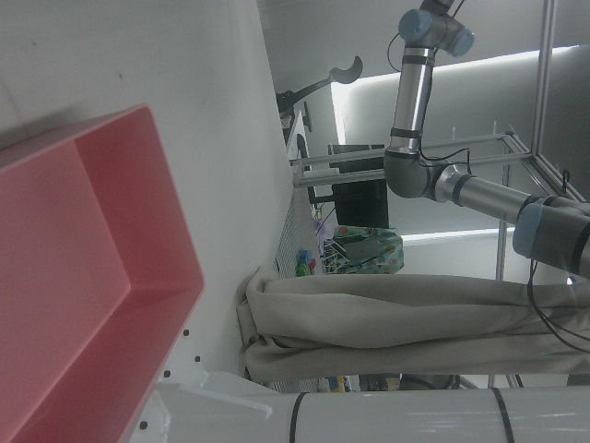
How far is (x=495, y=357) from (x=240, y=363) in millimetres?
536

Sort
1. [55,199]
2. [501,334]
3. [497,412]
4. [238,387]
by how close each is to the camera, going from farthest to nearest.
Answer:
[501,334] > [238,387] > [497,412] > [55,199]

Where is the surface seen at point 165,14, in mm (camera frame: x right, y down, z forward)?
(-232, -361, 749)

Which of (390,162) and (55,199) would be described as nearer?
(55,199)

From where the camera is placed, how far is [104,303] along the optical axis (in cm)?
50.9

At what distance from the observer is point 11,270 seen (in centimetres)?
38.5

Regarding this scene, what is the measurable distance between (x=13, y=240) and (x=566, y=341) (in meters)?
0.924

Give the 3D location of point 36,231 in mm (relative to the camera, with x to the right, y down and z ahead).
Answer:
(-256, 11, 418)

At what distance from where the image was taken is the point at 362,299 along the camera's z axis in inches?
37.24

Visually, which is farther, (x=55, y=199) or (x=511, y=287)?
(x=511, y=287)

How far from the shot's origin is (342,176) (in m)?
1.701

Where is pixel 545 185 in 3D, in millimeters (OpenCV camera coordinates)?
(831, -116, 1425)

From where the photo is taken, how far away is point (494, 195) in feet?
3.550

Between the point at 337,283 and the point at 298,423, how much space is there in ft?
1.509

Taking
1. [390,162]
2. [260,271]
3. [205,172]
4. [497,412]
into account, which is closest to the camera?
[497,412]

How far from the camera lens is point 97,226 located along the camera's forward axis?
20.05 inches

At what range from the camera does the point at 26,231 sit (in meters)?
0.406

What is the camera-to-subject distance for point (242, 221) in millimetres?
1054

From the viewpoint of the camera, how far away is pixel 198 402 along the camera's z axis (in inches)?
22.68

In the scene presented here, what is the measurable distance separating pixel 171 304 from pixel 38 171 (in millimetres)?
208

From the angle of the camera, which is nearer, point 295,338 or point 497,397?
point 497,397

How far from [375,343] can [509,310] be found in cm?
30.2

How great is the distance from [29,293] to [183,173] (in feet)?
1.277
